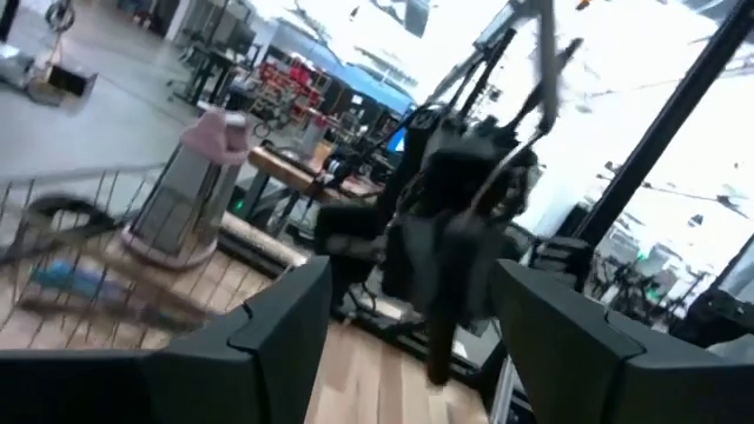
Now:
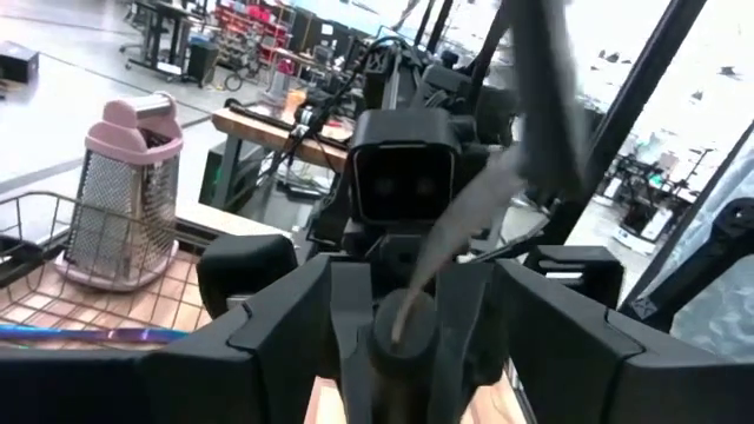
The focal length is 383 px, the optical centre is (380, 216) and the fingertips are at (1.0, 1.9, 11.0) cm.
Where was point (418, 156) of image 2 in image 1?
[472, 166]
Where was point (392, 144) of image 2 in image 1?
[459, 156]
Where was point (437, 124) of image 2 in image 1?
[490, 148]
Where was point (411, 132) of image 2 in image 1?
[472, 151]
